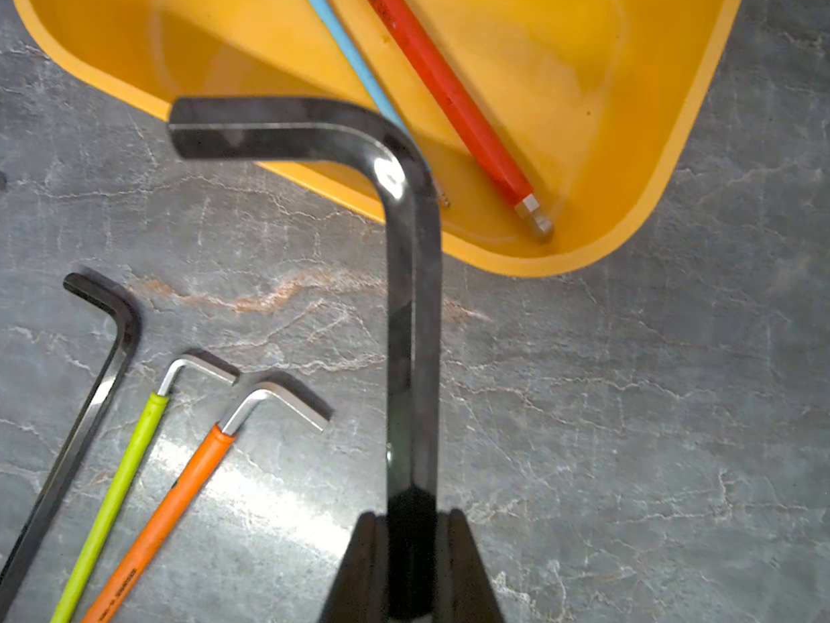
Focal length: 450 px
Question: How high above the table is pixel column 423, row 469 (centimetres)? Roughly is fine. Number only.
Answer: 13

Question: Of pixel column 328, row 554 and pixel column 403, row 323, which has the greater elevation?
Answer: pixel column 403, row 323

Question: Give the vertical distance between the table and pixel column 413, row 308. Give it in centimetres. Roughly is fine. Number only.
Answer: 13

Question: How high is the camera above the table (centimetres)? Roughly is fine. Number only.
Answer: 22

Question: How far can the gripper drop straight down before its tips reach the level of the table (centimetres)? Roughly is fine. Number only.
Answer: 12

